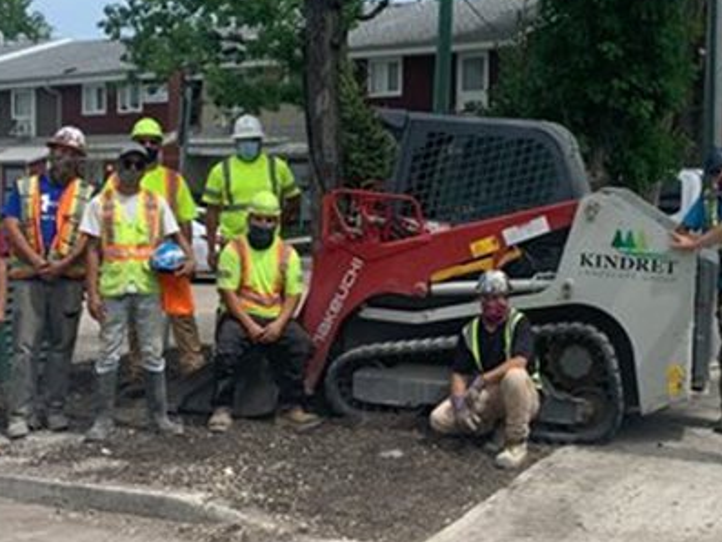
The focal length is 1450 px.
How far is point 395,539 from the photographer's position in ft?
24.8

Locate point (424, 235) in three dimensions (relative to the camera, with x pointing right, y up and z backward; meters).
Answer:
(0.43, 0.24, -9.77)

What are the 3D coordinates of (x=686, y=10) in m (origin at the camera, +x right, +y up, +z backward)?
(2.83, 2.27, -12.51)

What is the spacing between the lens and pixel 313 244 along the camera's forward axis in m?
10.7

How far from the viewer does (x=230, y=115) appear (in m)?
38.3

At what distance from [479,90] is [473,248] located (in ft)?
98.3

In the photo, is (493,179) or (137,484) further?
(493,179)

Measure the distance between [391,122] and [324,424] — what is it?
86.8 inches

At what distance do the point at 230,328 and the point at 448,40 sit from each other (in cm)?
649

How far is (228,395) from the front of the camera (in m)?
9.96

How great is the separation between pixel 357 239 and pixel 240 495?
236 cm

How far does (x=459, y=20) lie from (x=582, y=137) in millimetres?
29068

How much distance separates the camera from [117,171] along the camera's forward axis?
31.2 feet

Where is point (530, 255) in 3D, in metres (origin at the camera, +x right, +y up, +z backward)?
(1.13, 0.10, -9.65)

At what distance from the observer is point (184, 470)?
8649mm

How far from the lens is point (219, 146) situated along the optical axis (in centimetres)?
4421

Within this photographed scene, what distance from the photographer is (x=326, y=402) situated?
10128 mm

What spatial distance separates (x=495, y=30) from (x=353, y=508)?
3084cm

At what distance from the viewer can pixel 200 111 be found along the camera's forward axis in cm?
4558

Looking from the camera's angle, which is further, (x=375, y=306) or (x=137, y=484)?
(x=375, y=306)
